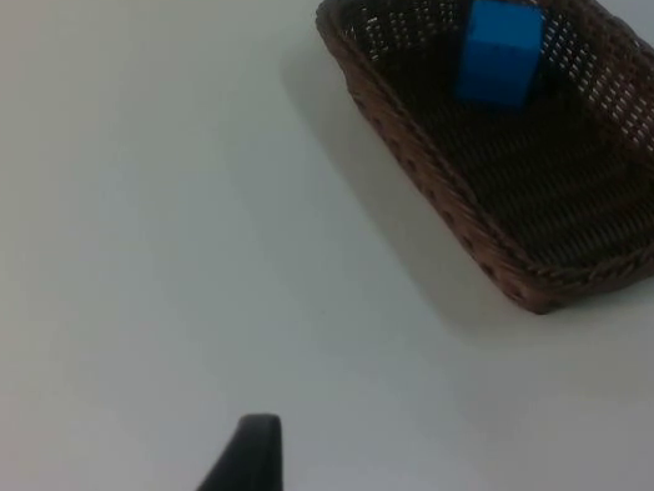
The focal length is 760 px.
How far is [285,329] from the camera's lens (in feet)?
1.509

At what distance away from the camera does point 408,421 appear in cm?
42.3

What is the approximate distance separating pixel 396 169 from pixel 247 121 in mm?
119

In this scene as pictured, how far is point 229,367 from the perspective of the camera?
0.443 m

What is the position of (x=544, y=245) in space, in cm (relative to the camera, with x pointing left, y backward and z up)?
(-13.6, -48.6, 0.0)

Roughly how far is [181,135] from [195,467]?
259 millimetres

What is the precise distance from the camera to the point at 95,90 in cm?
59.6

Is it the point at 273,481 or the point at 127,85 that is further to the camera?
the point at 127,85

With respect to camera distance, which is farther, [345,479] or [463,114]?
[463,114]

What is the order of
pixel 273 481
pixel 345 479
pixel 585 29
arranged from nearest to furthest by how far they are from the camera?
pixel 273 481, pixel 345 479, pixel 585 29

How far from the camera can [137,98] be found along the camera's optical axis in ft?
1.940

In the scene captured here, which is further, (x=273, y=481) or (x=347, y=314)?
(x=347, y=314)

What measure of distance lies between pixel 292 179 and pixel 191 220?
0.255 feet

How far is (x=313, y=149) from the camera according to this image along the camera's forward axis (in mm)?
558

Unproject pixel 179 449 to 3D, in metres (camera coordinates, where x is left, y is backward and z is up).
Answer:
(0.080, -0.411, -0.110)

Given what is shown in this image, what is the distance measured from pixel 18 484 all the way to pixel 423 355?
23.2 centimetres

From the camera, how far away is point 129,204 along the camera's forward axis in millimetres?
522

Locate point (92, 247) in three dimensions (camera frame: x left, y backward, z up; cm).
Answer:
(15.3, -49.7, -0.2)

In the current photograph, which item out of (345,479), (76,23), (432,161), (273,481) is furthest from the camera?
(76,23)

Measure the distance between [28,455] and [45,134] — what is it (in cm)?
25.4

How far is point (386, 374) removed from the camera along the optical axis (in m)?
0.442

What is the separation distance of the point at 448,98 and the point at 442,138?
0.043m

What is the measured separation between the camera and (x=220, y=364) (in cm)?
44.4
